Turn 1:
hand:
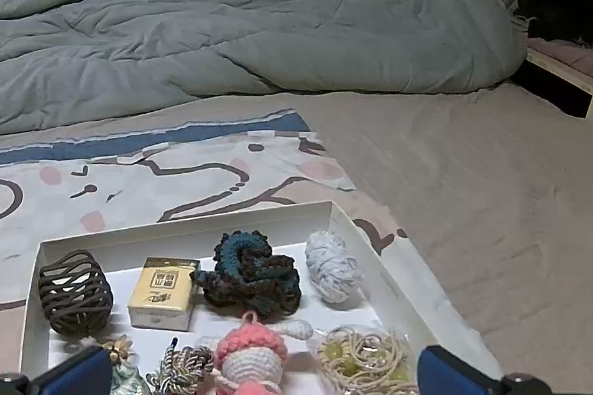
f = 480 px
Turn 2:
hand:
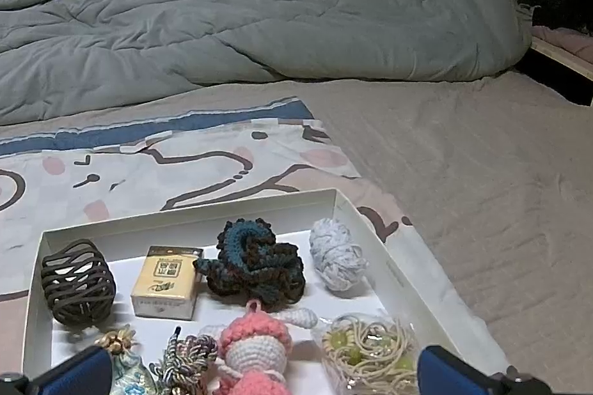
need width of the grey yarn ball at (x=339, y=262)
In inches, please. 1.7 inches.
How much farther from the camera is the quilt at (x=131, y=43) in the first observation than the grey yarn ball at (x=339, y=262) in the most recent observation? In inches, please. 15.5 inches.
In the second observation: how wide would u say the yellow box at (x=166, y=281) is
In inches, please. 2.2 inches.
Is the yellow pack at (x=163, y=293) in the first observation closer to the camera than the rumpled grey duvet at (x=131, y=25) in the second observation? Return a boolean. True
